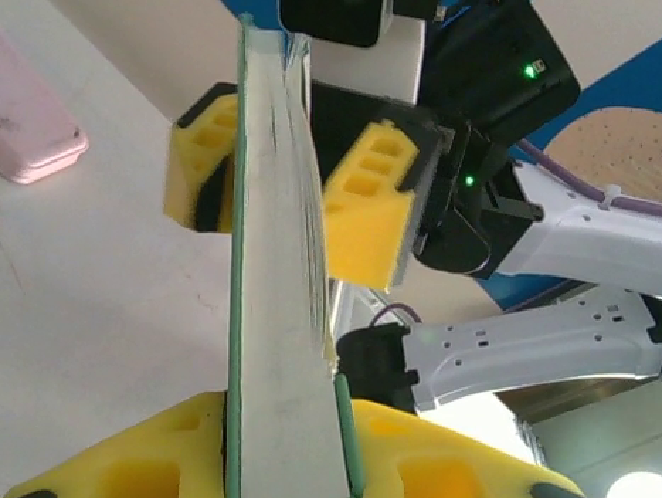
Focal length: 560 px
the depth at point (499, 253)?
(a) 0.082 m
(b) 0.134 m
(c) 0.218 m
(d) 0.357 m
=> (d)
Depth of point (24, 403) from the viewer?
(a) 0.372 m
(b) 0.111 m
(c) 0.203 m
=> (a)
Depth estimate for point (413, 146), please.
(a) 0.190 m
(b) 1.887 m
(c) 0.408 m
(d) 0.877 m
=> (a)
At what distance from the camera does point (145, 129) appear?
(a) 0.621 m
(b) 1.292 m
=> (a)
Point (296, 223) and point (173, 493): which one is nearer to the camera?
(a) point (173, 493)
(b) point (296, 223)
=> (a)
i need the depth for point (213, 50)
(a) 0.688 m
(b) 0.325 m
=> (a)
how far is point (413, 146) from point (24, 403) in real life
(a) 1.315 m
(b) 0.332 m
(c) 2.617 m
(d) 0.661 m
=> (b)
